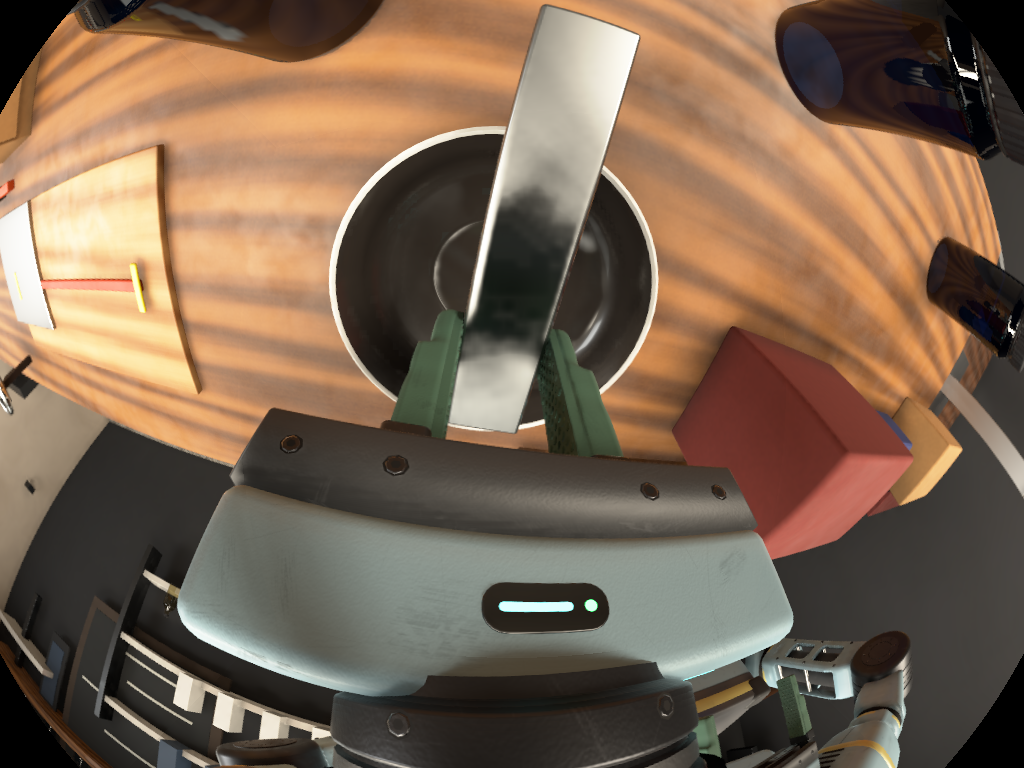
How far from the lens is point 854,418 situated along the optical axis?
167mm

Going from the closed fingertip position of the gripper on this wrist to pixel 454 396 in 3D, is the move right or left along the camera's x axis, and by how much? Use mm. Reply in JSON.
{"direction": "left", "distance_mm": 21}

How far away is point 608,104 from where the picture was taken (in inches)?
3.36

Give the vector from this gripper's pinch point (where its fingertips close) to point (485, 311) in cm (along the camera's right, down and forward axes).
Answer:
(-0.5, -0.8, -2.1)

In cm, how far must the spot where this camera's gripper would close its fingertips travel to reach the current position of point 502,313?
2.1

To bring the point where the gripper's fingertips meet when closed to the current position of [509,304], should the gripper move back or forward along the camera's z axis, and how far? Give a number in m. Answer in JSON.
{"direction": "back", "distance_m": 0.022}

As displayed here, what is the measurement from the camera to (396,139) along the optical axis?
162 millimetres

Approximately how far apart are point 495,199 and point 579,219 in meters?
0.030

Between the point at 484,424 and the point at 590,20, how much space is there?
0.567 ft

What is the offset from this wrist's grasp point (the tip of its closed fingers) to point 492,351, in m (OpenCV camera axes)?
(-0.003, 0.006, -0.010)

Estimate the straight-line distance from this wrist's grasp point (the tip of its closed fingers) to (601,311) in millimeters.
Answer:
92

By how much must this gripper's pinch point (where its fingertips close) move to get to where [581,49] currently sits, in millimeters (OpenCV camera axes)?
(27, -88, -78)

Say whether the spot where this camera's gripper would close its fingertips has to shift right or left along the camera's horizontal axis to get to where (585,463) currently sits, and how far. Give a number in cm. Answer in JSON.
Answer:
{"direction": "right", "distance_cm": 2.0}

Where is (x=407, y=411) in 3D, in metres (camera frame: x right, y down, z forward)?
(-0.027, 0.007, 0.087)

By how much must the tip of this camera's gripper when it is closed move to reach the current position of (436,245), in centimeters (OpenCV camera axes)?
(-4.1, -6.4, 4.5)

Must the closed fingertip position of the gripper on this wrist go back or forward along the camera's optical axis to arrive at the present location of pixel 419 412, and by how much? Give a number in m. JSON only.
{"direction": "back", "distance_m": 0.064}

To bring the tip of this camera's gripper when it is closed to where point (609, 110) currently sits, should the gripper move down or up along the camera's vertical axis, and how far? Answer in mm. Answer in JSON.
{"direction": "up", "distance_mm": 70}

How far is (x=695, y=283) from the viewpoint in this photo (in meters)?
0.223

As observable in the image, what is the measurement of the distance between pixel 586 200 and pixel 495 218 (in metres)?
0.032

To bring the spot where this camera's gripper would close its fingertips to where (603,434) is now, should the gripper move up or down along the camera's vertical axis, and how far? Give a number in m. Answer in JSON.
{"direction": "down", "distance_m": 0.034}
